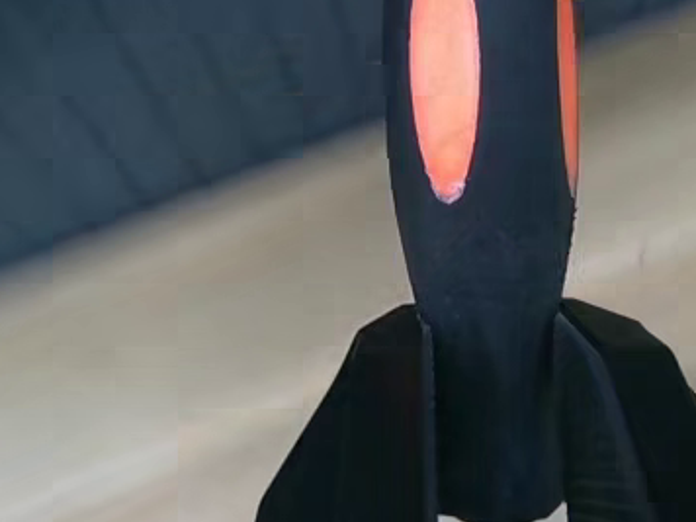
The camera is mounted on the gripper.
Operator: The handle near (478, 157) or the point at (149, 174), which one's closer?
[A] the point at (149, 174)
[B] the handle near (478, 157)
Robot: [B] the handle near (478, 157)
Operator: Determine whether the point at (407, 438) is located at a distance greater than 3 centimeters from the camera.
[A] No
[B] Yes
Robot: [B] Yes
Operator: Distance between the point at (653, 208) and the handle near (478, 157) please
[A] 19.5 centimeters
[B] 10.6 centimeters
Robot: [A] 19.5 centimeters
